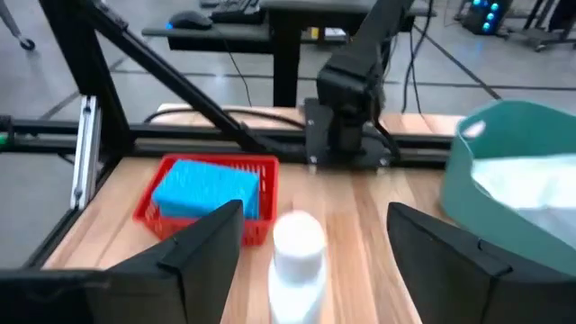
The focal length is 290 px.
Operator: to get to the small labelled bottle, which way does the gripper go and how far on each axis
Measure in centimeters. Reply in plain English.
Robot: 0.6 cm left, 4.6 cm down and 2.3 cm forward in the gripper frame.
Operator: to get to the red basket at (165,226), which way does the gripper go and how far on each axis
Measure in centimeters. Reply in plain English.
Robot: 14.6 cm left, 12.1 cm down and 18.0 cm forward in the gripper frame.
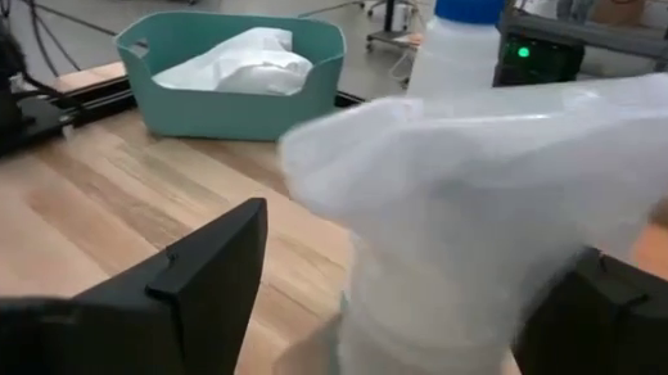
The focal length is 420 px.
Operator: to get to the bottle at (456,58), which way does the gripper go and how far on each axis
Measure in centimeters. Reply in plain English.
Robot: 5.2 cm right, 2.4 cm up and 11.3 cm forward in the gripper frame.
